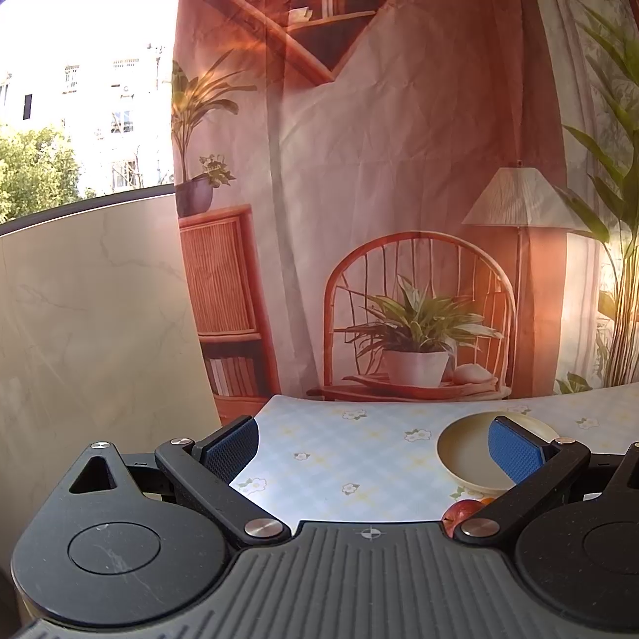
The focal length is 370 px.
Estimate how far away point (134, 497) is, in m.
0.062
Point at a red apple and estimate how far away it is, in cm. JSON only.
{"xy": [462, 508], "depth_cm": 34.4}
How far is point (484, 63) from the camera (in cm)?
55.4
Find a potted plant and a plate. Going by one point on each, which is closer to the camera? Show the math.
Potted plant: at (418, 331), depth ≈ 75.7 cm
Plate: at (462, 445), depth ≈ 54.4 cm
Compare the depths: 54.4 < 75.7
Closer to the camera: plate
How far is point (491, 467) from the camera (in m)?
0.485
